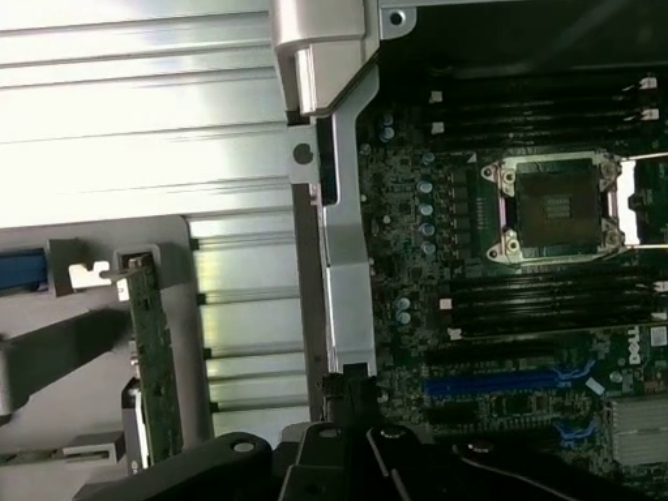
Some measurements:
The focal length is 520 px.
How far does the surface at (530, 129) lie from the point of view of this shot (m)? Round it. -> 0.35
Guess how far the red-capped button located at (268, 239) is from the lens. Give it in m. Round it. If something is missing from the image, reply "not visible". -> not visible
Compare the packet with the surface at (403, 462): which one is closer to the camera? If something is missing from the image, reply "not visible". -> not visible
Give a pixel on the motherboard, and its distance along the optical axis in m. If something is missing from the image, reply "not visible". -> (531, 313), 0.35 m
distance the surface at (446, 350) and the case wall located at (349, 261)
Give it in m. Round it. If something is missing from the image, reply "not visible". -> 0.18
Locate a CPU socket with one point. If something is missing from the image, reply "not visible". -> (555, 206)
